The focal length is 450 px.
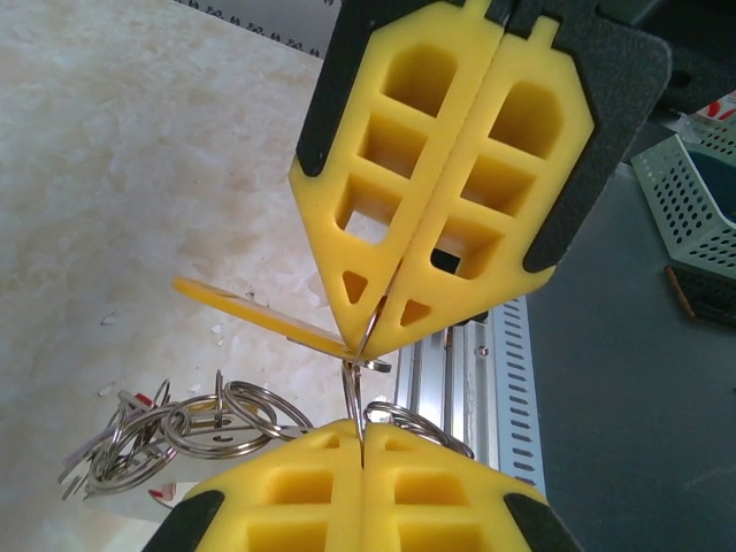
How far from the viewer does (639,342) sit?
1.561ft

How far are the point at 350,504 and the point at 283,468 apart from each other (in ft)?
0.049

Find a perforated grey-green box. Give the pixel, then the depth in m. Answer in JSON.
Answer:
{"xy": [702, 196], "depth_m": 0.552}

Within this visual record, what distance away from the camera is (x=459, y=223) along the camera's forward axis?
8.1 centimetres

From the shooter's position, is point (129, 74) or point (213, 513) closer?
point (213, 513)

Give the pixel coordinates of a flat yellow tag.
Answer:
(258, 314)

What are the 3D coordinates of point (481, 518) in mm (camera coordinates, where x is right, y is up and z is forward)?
(16, -31, 59)

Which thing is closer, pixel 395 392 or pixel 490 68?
pixel 490 68

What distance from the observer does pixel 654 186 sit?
2.091ft

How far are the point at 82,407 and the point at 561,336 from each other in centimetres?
40.8

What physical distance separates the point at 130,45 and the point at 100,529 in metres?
0.472

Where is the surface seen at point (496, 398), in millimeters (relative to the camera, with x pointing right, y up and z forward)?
(115, -100, 380)

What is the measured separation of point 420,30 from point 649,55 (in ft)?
0.115

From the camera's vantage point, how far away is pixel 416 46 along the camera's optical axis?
73mm

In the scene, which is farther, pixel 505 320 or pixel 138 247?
pixel 505 320

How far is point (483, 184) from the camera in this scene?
3.27 inches

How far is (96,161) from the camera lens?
386 millimetres

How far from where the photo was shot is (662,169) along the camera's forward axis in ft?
2.063

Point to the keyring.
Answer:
(351,390)

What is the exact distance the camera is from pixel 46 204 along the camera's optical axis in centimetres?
34.8
